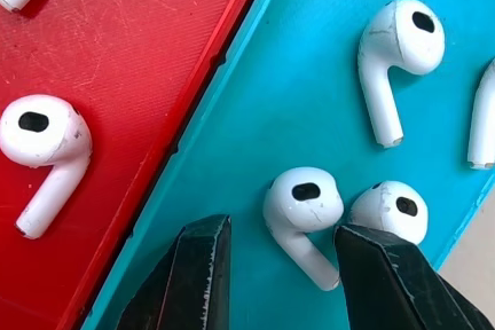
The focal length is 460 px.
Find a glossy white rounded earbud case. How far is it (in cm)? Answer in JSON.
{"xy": [44, 132], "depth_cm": 8.6}
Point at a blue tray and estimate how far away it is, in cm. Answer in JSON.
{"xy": [280, 109], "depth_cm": 10.2}
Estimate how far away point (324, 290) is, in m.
0.111
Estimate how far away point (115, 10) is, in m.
0.094
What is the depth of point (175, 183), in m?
0.101
